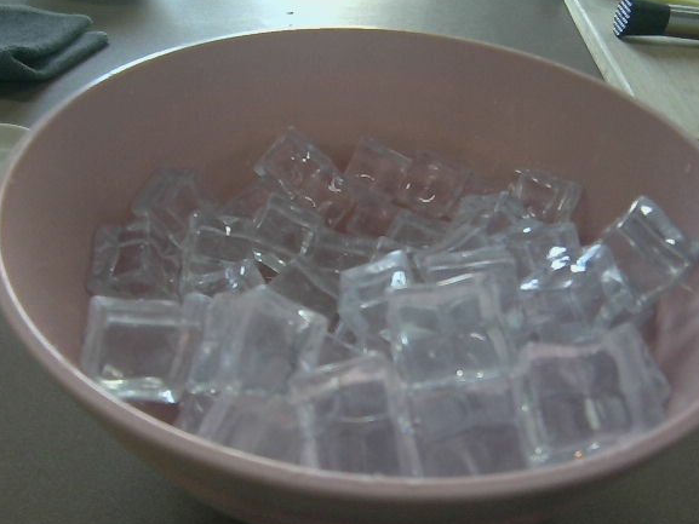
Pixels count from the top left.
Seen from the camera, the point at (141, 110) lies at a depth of 20 centimetres.
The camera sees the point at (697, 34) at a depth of 46 centimetres.
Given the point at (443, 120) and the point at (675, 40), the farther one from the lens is the point at (675, 40).
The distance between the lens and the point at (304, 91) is 24 centimetres.
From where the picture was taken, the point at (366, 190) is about 24 centimetres away.
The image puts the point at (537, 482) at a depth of 9 centimetres.
